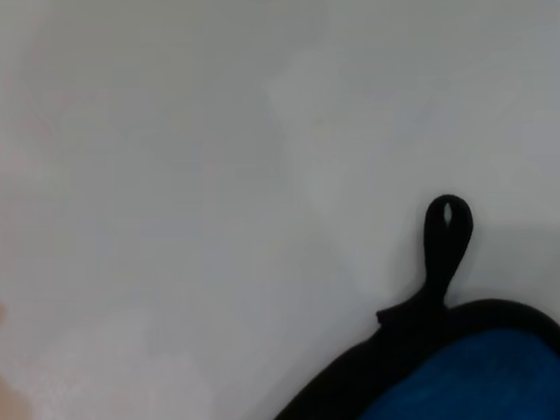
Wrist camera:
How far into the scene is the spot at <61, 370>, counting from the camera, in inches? 7.2 inches
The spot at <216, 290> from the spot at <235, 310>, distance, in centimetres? 0.9 centimetres
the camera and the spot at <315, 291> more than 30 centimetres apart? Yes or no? no
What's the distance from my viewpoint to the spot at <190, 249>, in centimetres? 19.8 centimetres
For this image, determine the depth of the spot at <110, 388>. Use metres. 0.183 metres
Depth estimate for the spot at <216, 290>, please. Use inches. 7.7 inches
